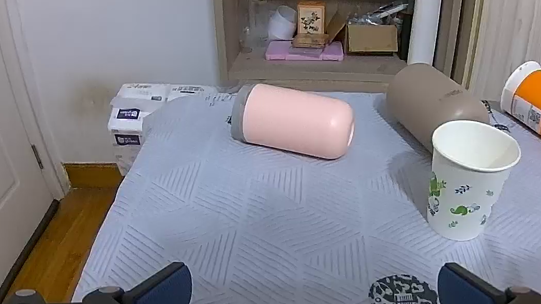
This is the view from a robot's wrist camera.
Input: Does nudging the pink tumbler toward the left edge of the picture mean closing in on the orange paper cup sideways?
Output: no
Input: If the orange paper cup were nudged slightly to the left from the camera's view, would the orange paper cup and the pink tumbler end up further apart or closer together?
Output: closer together
